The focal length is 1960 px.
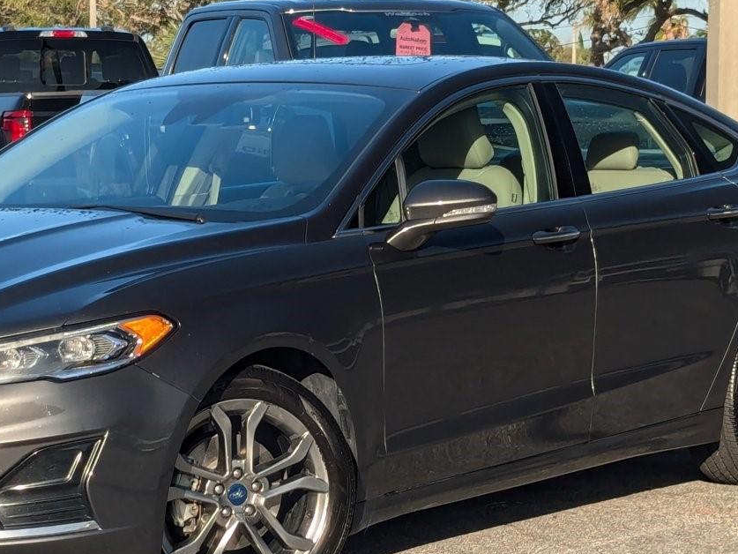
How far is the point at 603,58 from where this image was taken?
136ft

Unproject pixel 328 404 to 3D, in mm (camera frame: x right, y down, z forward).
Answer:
(-119, 373, 5725)

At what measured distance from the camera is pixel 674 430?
7.02 meters

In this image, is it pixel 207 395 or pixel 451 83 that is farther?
pixel 451 83

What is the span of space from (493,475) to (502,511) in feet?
2.37

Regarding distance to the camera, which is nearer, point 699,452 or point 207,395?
point 207,395

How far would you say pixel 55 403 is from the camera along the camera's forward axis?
509 centimetres

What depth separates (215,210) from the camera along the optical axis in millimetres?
6106

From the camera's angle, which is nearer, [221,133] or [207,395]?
[207,395]

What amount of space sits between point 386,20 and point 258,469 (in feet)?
25.5

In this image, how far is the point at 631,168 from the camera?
710cm

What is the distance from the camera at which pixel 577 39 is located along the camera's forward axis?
41.3 metres

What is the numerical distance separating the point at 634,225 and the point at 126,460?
2387mm

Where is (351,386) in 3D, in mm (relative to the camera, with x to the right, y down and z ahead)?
(-52, 323, 5768)

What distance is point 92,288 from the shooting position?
5.31 meters

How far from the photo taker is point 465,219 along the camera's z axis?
235 inches

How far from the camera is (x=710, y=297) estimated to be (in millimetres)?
7076

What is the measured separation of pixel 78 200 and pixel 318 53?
6.37m

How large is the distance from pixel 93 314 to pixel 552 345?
182 cm

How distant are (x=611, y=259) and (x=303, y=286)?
4.74 feet

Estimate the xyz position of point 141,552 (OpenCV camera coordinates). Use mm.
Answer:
(-612, 742, 5241)
